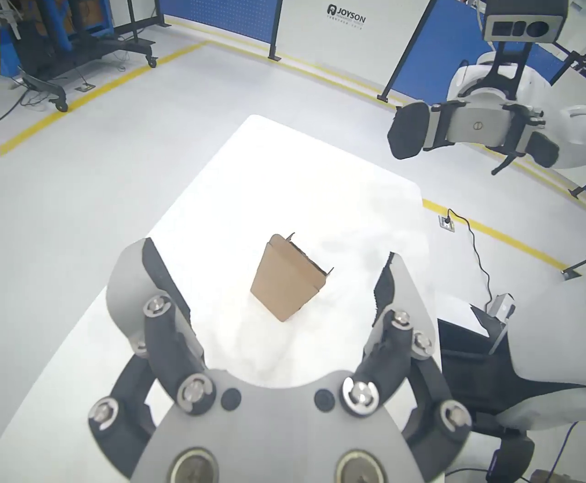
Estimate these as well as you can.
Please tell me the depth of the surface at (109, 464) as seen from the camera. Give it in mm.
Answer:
About 222 mm from the camera.
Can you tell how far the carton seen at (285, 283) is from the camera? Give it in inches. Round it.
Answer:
Depth: 11 in.
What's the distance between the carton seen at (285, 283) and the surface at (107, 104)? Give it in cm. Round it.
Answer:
My estimate is 207 cm.
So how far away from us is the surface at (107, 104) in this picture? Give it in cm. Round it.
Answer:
Estimated at 151 cm.
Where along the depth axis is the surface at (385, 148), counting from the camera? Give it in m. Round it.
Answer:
1.96 m, roughly.
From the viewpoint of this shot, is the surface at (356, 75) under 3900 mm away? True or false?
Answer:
true
